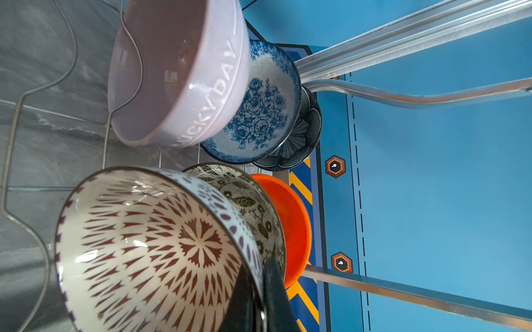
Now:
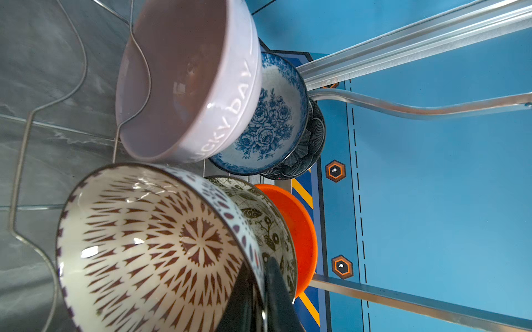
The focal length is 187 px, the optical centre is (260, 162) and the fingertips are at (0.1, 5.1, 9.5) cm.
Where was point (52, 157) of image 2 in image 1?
[35, 143]
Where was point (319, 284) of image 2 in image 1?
[318, 276]
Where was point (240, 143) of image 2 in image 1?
[236, 134]
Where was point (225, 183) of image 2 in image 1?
[217, 171]
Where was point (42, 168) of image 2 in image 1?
[25, 153]
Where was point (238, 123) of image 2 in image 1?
[225, 107]
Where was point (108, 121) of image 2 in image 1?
[94, 108]
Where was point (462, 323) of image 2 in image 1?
[459, 312]
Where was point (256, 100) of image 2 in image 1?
[244, 85]
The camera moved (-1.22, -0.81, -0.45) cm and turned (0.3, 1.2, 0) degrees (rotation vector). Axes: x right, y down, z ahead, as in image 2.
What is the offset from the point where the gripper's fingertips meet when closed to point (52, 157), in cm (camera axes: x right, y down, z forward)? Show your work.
In image 1: (35, 143)
Lens distortion: small
Corrected for the turn = (35, 143) rotated by (-0.3, -1.2, 0) degrees = (25, 144)
Disparity in x = 25 - 52 = -27 px
Pixels from centre = 25 - 260 = -235 px
Depth = (focal length · move right - pixels from centre · move ahead) / disparity = (187 · (-1.22) - (-235) · (-0.45)) / (-27) = (-228.14 - 105.75) / (-27) = -333.89 / (-27) = 12.4 cm
Right of the camera = (x - centre x) · depth / focal length = (52 - 260) · 12.4 / 187 = -13.8 cm
Down from the camera = (y - centre y) · depth / focal length = (157 - 162) · 12.4 / 187 = -0.3 cm
Offset = (right, down, depth) - fingertips = (-13.8, -0.3, 12.4) - (0.1, 5.1, 9.5) = (-13.9, -5.4, 2.9) cm
Would closing now pinch that exact spot? no
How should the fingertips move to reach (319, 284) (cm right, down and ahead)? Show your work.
In image 1: (318, 276)
Lens distortion: small
Corrected for the turn = (318, 276) rotated by (-0.3, -1.2, 0) degrees = (314, 277)
Disparity in y = 277 - 284 = -7 px, too small to triangulate
Estimated depth ≈ 25.9 cm
Right of the camera ≈ 8.2 cm
Down from the camera ≈ 15.9 cm
Offset = (right, down, depth) - fingertips = (8.2, 15.9, 25.9) - (0.1, 5.1, 9.5) = (8.1, 10.8, 16.4) cm
Would closing now pinch that exact spot? no
